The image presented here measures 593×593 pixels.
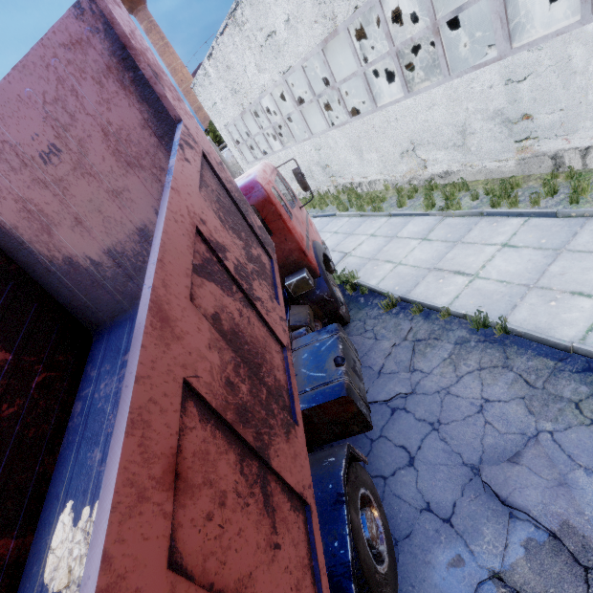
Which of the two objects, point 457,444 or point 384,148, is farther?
point 384,148

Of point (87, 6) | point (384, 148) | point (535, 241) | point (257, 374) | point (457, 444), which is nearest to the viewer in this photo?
point (257, 374)

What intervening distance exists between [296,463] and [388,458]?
2.89 meters

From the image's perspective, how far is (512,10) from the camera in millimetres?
10751

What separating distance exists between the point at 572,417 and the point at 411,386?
1.95 meters

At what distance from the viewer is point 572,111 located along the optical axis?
6251 mm

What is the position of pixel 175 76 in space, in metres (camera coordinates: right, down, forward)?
(-28.63, -52.19, 73.13)

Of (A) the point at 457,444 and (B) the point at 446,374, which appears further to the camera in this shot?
(B) the point at 446,374

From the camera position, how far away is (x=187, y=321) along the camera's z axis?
1.65 m

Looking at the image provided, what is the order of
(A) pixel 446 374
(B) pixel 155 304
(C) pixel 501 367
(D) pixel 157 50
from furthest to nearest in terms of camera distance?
(D) pixel 157 50, (A) pixel 446 374, (C) pixel 501 367, (B) pixel 155 304

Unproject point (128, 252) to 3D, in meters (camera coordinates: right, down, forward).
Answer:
(-2.05, -0.53, 3.77)

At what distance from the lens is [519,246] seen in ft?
19.7

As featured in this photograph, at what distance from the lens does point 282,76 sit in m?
12.1

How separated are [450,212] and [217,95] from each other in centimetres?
1503

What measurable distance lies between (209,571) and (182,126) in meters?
3.01

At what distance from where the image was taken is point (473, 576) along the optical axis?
9.81 feet

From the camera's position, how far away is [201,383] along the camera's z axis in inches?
60.6

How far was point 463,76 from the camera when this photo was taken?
24.0 ft

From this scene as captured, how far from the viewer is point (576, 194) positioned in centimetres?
602

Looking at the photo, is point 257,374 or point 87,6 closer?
point 257,374

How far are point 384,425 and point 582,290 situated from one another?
368 centimetres

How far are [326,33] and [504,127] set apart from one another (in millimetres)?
5967

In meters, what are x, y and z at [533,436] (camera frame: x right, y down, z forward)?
(2.82, 1.67, 3.61)
